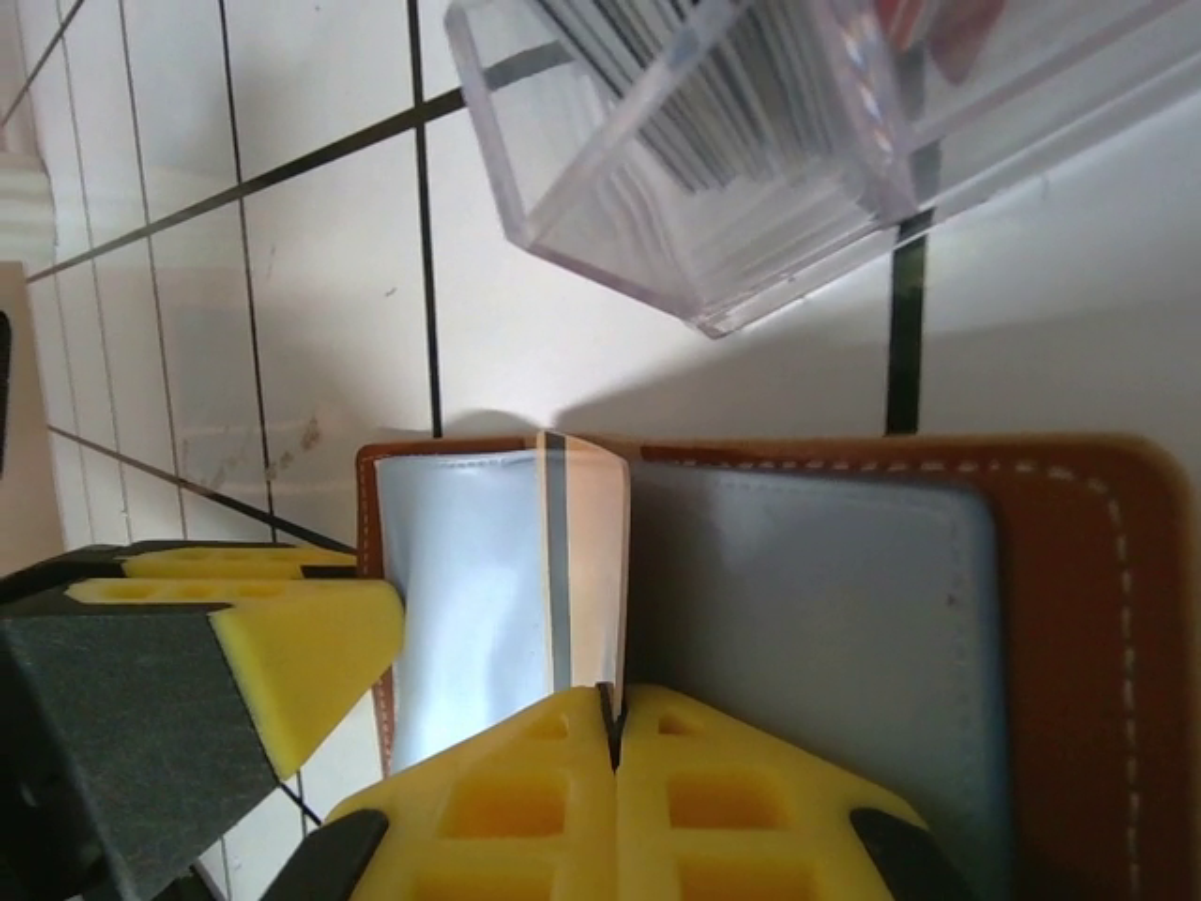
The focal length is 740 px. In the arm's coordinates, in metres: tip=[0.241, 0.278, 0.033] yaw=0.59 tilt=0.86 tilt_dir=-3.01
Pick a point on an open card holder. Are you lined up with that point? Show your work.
Open card holder: pixel (826, 601)
Spot straight below the gripper: (693, 694)
Offset right in the picture ≈ 0.020 m
Offset up in the picture ≈ 0.018 m
Picture right, in the arm's axes = (cos(yaw), sin(yaw)) = (cos(0.59), sin(0.59)) = (0.831, 0.556)
Picture up, in the arm's axes = (-sin(yaw), cos(yaw)) = (-0.556, 0.831)
Move = offset right · picture right + offset up · picture up = 0.020 · (0.831, 0.556) + 0.018 · (-0.556, 0.831) = (0.007, 0.026) m
Target = tip + move = (0.241, 0.278) + (0.007, 0.026) = (0.248, 0.304) m
Length of the move = √(0.007² + 0.026²) = 0.027 m
Lined up (within 0.02 m)? 0.027 ≥ 0.02, so no
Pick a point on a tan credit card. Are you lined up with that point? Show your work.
Tan credit card: pixel (586, 545)
Spot straight below the gripper: (693, 694)
Offset right in the picture ≈ -0.022 m
Offset up in the picture ≈ 0.018 m
Picture right, in the arm's axes = (cos(yaw), sin(yaw)) = (cos(0.59), sin(0.59)) = (0.831, 0.556)
Picture up, in the arm's axes = (-sin(yaw), cos(yaw)) = (-0.556, 0.831)
Move = offset right · picture right + offset up · picture up = -0.022 · (0.831, 0.556) + 0.018 · (-0.556, 0.831) = (-0.028, 0.003) m
Target = tip + move = (0.241, 0.278) + (-0.028, 0.003) = (0.213, 0.281) m
Length of the move = √((-0.028)² + 0.003²) = 0.028 m
Lined up (within 0.02 m)? 0.028 ≥ 0.02, so no
